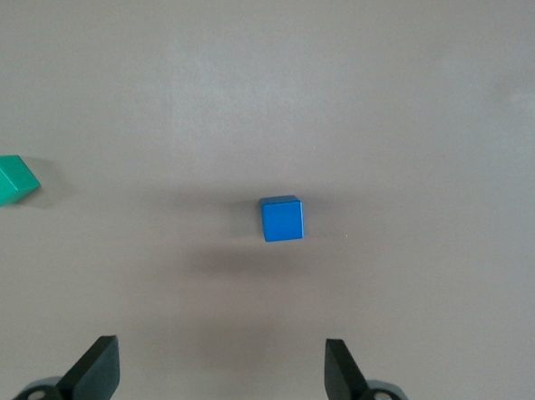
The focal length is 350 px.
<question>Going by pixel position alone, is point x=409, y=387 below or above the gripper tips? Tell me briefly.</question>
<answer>In the camera image, point x=409, y=387 is below the gripper tips.</answer>
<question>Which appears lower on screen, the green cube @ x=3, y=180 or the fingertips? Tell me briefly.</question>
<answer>In the picture, the fingertips appear lower than the green cube @ x=3, y=180.</answer>
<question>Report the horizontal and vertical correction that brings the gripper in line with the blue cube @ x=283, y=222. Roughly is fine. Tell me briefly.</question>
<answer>58 millimeters right and 23 millimeters up in the gripper's frame.</answer>
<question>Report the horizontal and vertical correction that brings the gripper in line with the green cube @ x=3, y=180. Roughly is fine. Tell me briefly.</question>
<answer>283 millimeters left and 76 millimeters up in the gripper's frame.</answer>
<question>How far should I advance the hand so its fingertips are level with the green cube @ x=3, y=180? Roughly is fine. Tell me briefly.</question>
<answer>Still 270 millimeters.</answer>
